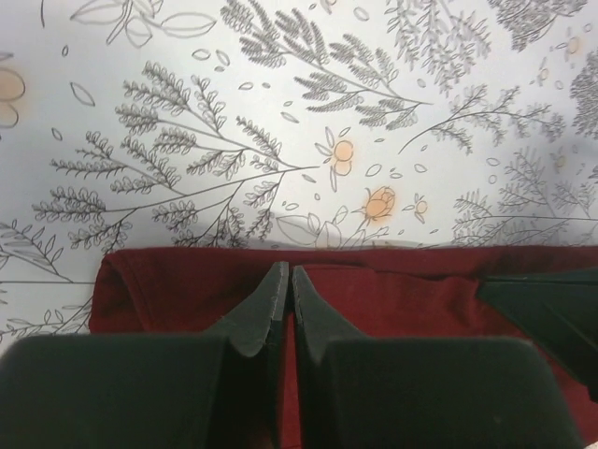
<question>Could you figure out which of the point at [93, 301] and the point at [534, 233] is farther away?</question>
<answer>the point at [534, 233]</answer>
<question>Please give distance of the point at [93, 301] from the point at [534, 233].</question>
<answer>0.280m</answer>
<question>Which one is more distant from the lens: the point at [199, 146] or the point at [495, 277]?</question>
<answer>the point at [495, 277]</answer>
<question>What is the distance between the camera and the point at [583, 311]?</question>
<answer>0.204m</answer>
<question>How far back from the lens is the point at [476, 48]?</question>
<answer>0.192m</answer>
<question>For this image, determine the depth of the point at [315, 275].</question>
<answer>0.185m</answer>
